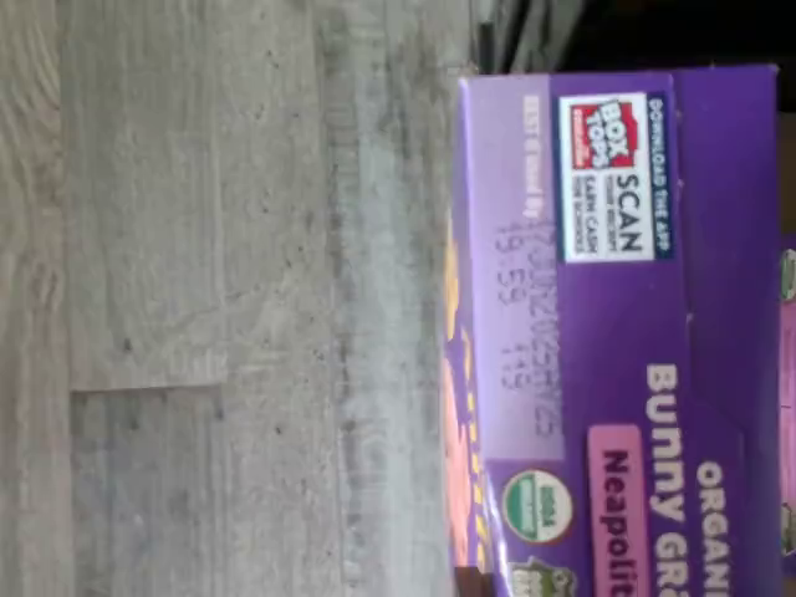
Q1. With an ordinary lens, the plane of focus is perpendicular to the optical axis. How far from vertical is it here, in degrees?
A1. 86 degrees.

